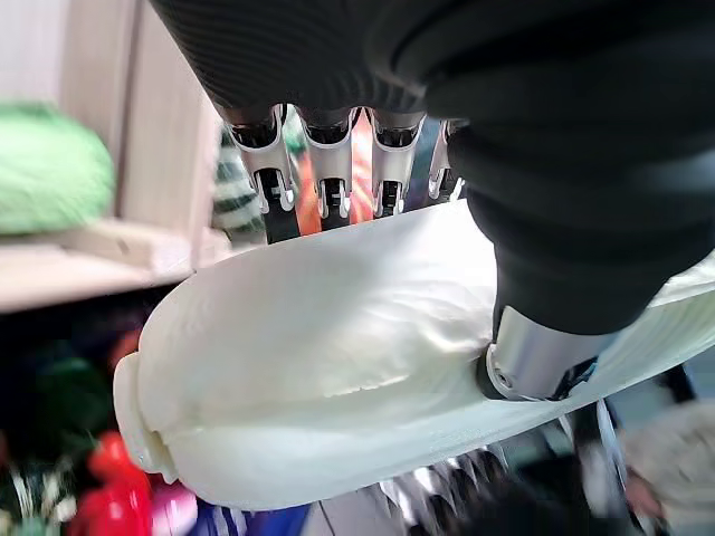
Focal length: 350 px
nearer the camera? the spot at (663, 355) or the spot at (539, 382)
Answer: the spot at (539, 382)
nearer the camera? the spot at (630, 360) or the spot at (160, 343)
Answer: the spot at (160, 343)
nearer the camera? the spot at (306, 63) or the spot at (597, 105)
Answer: the spot at (597, 105)
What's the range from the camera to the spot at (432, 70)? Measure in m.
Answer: 0.052 meters
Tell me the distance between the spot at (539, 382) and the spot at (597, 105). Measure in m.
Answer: 0.063 meters
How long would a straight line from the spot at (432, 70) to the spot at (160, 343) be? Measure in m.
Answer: 0.097 meters
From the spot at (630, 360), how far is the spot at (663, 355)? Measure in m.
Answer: 0.016 meters
